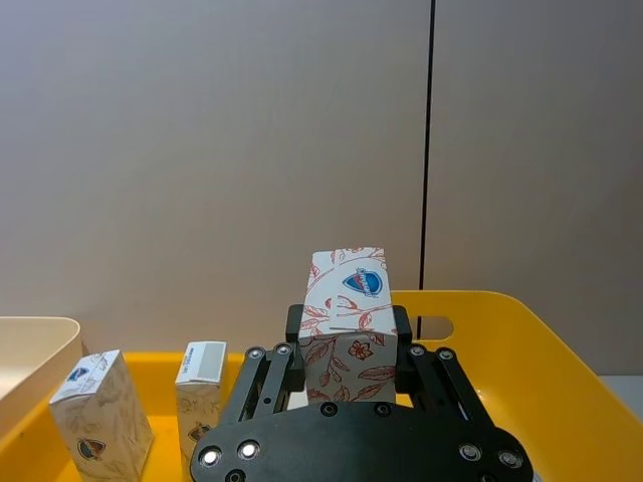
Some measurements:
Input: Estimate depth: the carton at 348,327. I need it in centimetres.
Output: approximately 14.6 cm
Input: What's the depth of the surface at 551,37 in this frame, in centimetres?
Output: approximately 36.4 cm
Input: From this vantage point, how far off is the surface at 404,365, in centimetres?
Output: approximately 14.9 cm
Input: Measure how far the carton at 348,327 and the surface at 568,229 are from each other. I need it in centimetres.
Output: approximately 37.1 cm
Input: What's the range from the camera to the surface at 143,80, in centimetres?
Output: approximately 38.9 cm
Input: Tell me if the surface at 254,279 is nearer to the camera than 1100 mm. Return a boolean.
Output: true
